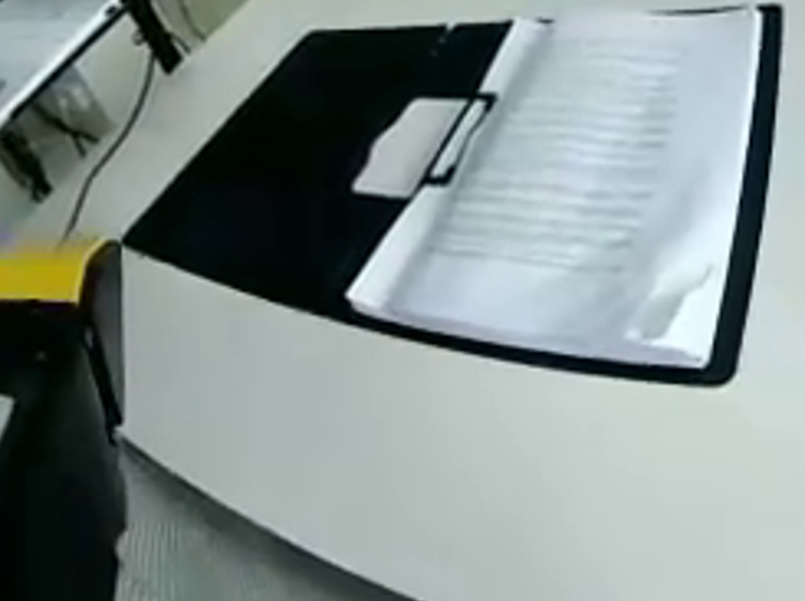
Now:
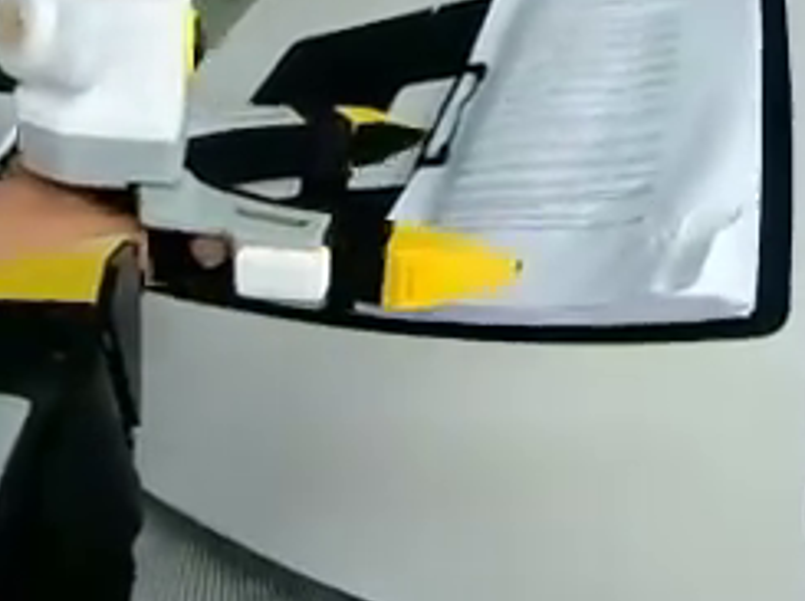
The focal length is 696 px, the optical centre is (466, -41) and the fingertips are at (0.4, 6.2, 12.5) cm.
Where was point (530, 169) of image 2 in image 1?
[527, 205]
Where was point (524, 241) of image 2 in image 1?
[515, 271]
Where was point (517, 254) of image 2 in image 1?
[508, 282]
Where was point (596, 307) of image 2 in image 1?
[575, 340]
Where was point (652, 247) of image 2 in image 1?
[628, 297]
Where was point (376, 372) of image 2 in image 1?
[370, 367]
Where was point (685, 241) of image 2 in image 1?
[658, 296]
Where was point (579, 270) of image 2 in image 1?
[562, 306]
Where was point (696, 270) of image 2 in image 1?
[664, 323]
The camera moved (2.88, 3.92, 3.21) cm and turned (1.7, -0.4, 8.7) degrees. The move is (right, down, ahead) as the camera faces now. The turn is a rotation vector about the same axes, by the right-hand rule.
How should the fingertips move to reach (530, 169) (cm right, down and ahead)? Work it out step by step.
In image 1: (527, 205)
Lens distortion: too large to triangulate
Estimated depth ~ 37.0 cm
Right of the camera ~ 3.6 cm
Down from the camera ~ 11.6 cm
Offset = (right, down, depth) - fingertips = (3.6, 11.6, 37.0) - (0.4, 6.2, 12.5) = (3.2, 5.4, 24.5) cm
Between the fingers? no
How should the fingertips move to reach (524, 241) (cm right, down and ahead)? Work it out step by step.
In image 1: (515, 271)
Lens distortion: too large to triangulate
Estimated depth ~ 32.5 cm
Right of the camera ~ 2.9 cm
Down from the camera ~ 14.0 cm
Offset = (right, down, depth) - fingertips = (2.9, 14.0, 32.5) - (0.4, 6.2, 12.5) = (2.5, 7.8, 20.0) cm
Between the fingers? no
